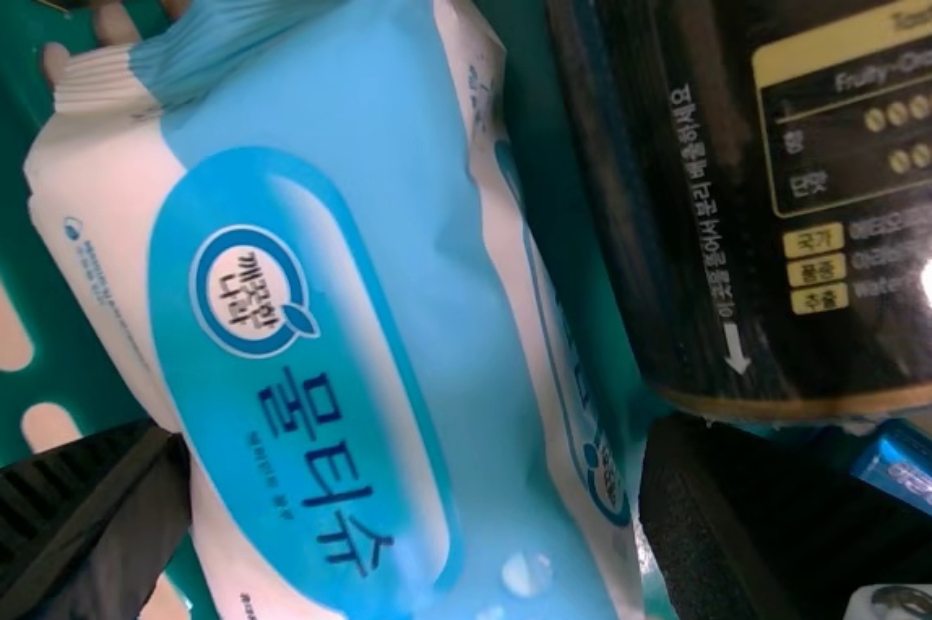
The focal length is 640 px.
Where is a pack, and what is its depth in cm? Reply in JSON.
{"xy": [379, 325], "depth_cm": 9.3}
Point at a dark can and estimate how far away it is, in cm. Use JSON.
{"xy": [785, 211], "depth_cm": 6.8}
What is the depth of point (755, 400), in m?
0.080
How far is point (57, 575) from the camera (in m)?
0.076
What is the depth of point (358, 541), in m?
0.105
